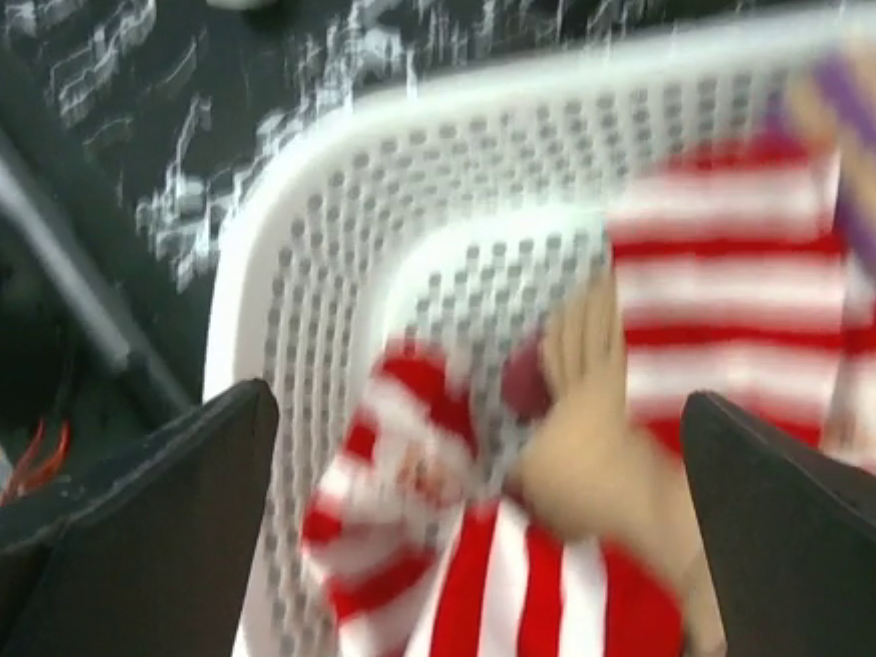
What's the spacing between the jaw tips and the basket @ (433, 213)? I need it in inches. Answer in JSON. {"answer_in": 7.9}
